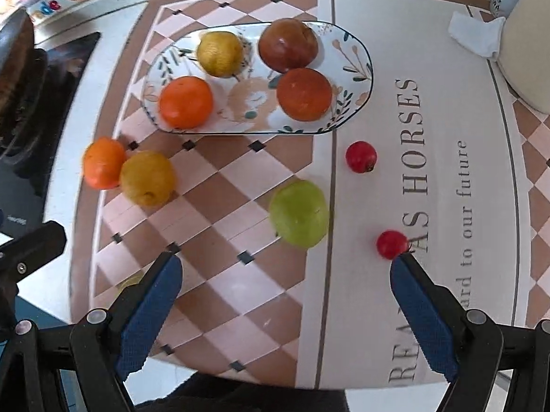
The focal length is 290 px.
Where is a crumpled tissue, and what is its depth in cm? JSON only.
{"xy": [476, 34], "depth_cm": 31.7}
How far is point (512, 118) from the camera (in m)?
0.290
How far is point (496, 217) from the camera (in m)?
0.263
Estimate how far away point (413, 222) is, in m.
0.277
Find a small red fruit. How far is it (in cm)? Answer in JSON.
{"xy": [392, 244], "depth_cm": 25.4}
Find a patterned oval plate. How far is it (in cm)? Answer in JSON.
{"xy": [353, 45], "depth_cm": 31.3}
